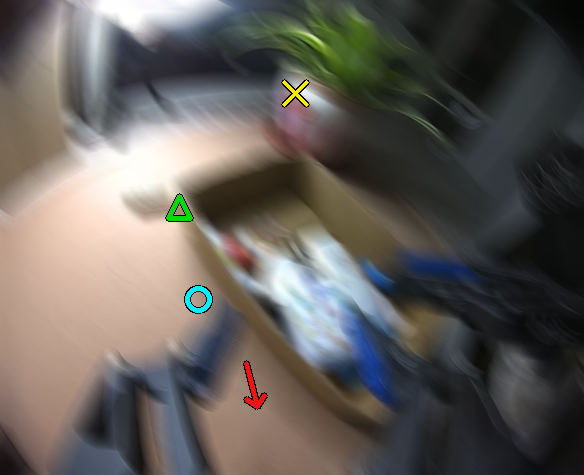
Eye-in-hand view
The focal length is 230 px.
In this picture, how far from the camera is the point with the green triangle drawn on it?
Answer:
about 24.6 cm
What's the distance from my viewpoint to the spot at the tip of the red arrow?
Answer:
about 16.2 cm
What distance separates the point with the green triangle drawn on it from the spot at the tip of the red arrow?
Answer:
about 23.4 cm
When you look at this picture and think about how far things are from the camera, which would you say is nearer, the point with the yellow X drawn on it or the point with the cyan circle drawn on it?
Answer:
the point with the cyan circle drawn on it
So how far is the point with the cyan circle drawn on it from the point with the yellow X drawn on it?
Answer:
about 29.9 cm
